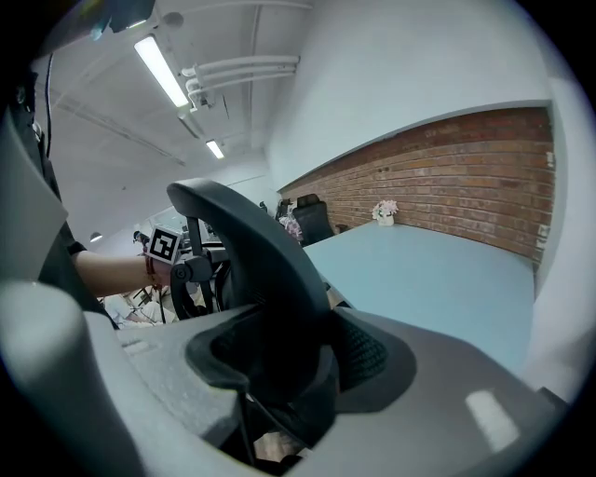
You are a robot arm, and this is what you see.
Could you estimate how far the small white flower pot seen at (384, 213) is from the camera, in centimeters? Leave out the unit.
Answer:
99.3
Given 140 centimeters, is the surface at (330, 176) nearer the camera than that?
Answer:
nope
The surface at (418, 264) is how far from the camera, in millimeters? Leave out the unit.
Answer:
541
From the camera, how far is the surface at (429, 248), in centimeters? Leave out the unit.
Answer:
61.0
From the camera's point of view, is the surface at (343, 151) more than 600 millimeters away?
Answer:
yep
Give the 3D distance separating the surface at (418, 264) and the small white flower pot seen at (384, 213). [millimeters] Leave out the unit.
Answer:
560
